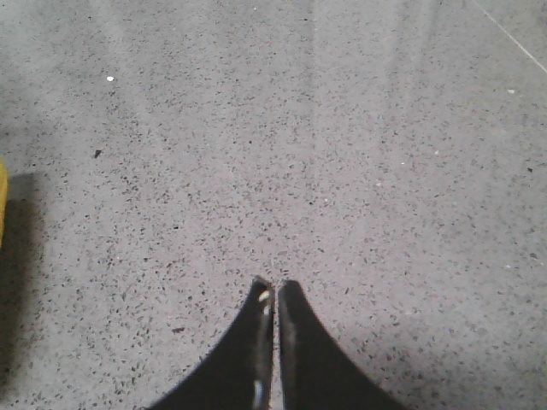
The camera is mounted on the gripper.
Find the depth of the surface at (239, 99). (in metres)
0.338 metres

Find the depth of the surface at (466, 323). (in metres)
0.208 metres

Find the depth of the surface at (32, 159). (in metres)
0.304 metres

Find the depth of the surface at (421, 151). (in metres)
0.287 metres

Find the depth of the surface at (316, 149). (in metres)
0.295 metres

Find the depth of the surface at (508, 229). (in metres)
0.242 metres

